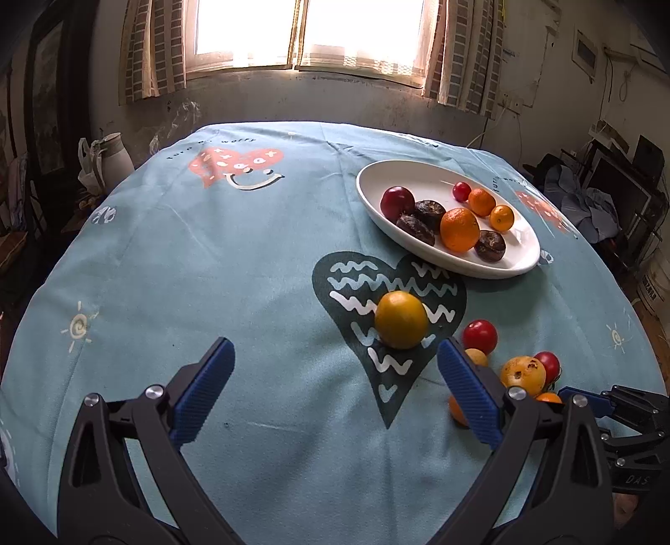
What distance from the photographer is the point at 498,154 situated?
1.027 metres

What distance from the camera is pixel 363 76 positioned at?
839mm

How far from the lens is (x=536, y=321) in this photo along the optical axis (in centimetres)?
19.7

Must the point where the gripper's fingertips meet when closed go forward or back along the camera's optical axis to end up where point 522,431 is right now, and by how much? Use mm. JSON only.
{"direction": "back", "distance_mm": 84}

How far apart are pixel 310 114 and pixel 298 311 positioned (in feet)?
3.338

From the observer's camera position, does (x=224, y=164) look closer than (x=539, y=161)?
Yes

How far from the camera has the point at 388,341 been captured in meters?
0.171

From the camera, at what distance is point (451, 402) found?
5.48 inches

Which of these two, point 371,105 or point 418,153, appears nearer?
point 418,153

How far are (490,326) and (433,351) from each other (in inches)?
1.97

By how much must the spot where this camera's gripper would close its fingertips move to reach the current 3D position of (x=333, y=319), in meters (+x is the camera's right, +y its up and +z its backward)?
(-0.001, -0.004, -0.056)

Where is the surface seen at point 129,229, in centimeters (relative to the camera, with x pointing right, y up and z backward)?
(-23.1, 4.0, -21.9)

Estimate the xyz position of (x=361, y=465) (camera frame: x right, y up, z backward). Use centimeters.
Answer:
(1.5, -11.5, -11.5)

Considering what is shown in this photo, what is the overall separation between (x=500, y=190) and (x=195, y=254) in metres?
0.492

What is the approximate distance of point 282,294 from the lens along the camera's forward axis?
0.197 meters

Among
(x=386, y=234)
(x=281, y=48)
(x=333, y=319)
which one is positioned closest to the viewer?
(x=333, y=319)

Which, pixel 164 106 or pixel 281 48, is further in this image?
pixel 164 106

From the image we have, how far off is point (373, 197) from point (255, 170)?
0.548 ft

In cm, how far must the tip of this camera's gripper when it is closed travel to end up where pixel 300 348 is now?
4.9

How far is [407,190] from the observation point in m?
0.265

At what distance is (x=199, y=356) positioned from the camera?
150 mm

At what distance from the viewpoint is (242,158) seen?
0.355 metres

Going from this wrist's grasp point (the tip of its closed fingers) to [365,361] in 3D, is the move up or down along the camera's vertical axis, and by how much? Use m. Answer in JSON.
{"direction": "down", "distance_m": 0.031}

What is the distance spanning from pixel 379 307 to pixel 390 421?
7.9 centimetres

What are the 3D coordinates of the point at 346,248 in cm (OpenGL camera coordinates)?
(1.0, 1.7, -24.8)

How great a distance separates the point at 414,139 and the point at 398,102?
0.535 meters

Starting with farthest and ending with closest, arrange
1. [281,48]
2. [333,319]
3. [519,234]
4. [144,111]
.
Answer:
1. [144,111]
2. [281,48]
3. [519,234]
4. [333,319]
